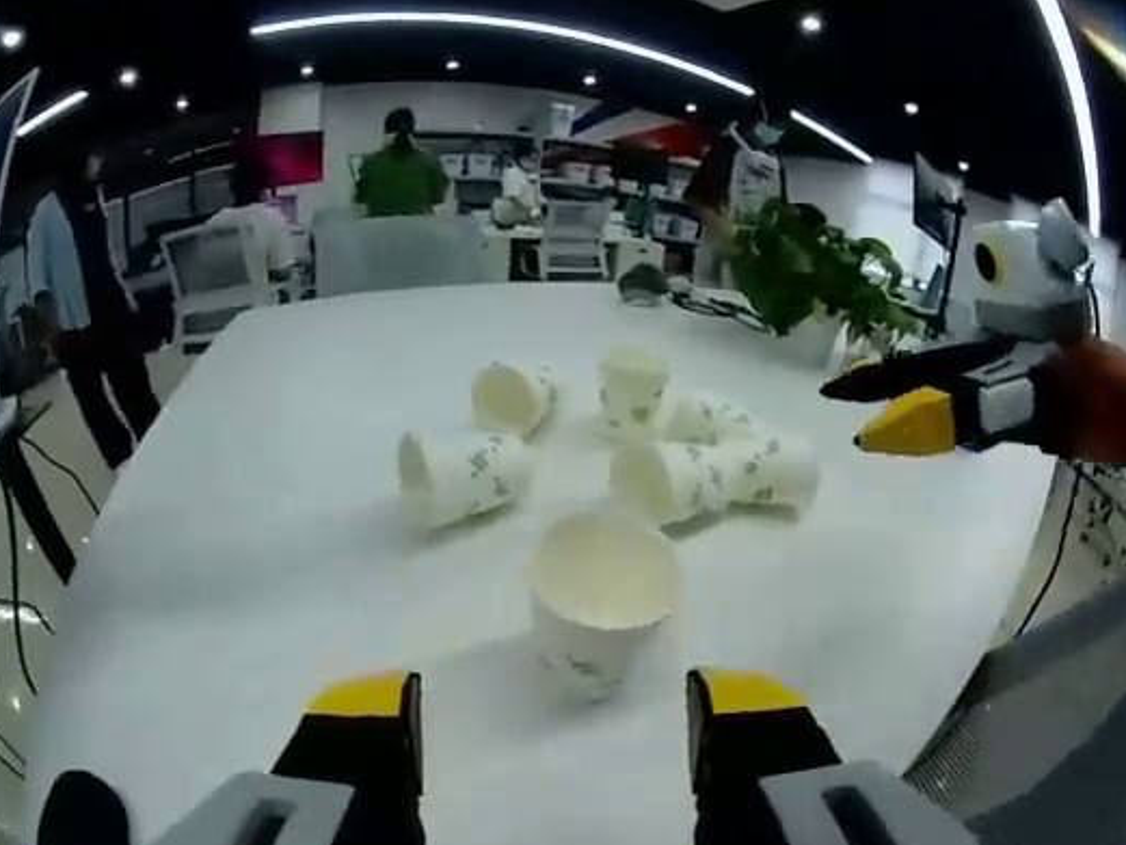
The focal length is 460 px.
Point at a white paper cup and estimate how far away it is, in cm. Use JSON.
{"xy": [457, 474], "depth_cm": 30.2}
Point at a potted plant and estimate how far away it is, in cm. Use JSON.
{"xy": [815, 279], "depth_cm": 66.1}
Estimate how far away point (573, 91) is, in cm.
419.2
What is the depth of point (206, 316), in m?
1.38
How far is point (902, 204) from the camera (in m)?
3.71
